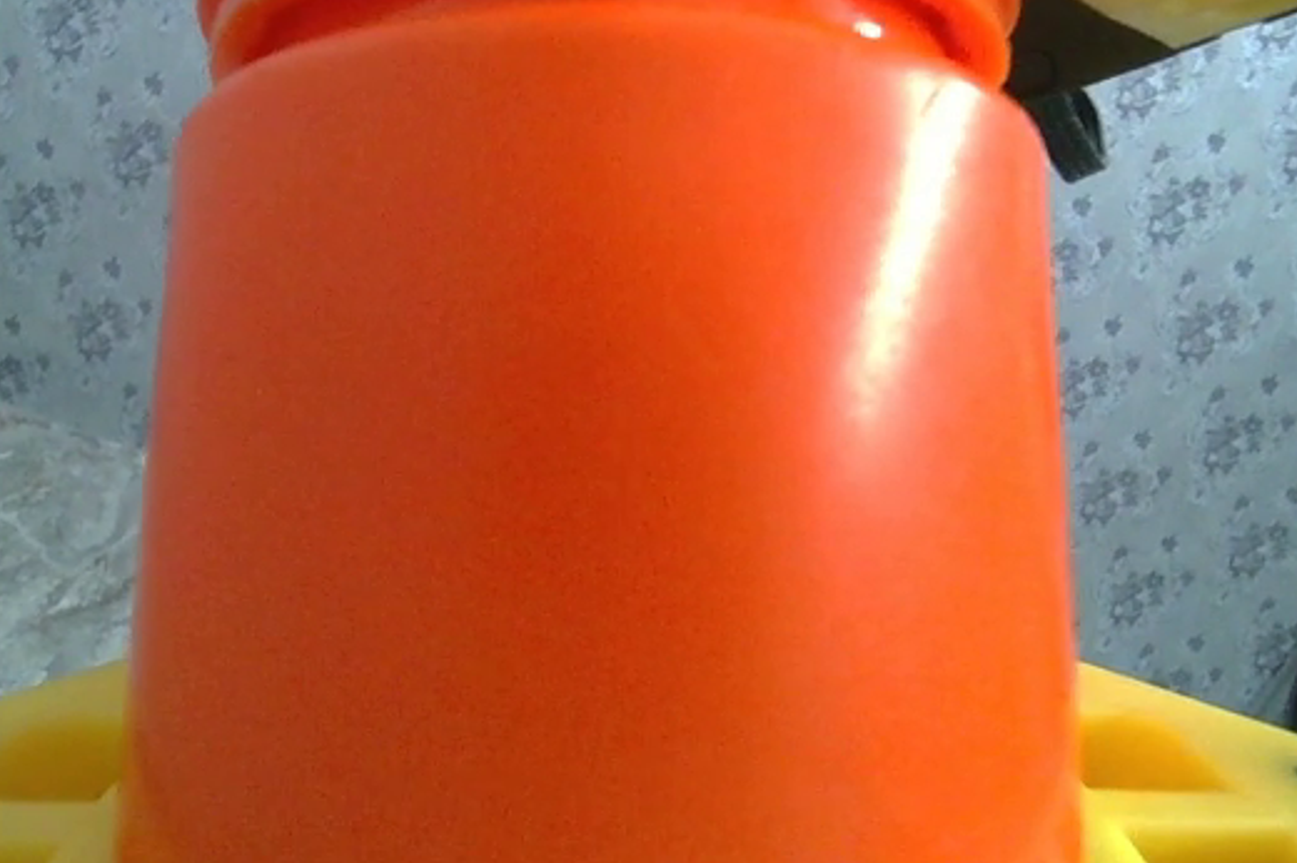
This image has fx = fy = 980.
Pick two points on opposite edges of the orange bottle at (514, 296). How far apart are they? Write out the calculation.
Physical size ≈ 5.1 cm
Edge pixels: (168, 296), (1048, 296)
Apparent size = 1048 - 168 = 880 px
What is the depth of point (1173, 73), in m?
0.49
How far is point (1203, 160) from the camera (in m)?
0.51
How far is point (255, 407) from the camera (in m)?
0.05
